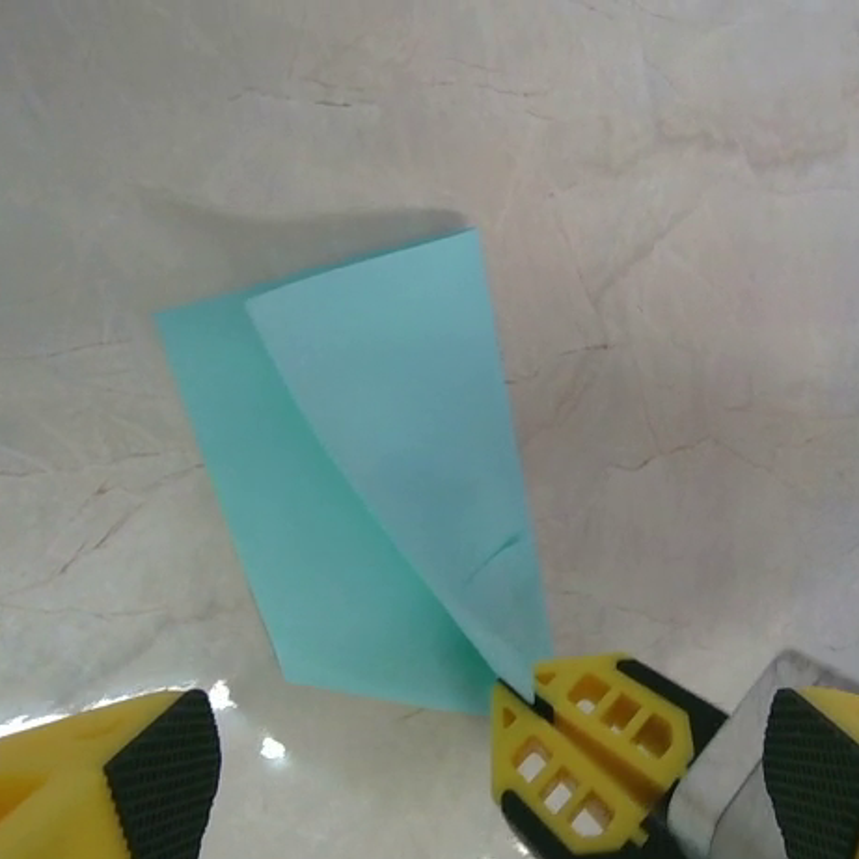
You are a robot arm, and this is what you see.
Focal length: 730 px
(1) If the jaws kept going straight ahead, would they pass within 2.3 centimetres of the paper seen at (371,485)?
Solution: no
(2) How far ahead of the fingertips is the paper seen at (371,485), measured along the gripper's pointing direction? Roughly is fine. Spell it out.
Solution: twelve centimetres
